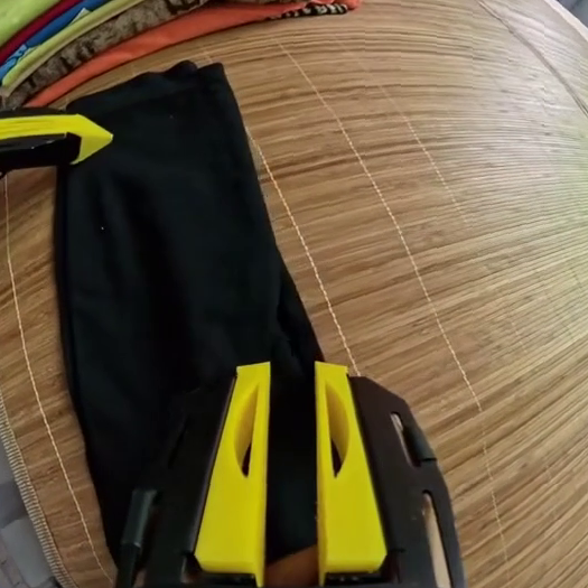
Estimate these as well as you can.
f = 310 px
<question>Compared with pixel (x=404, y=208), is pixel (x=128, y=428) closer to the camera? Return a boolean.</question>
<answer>True</answer>
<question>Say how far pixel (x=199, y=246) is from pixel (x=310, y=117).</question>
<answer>17.2 centimetres.</answer>
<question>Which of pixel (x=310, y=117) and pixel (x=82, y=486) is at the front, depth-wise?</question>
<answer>Pixel (x=82, y=486).</answer>
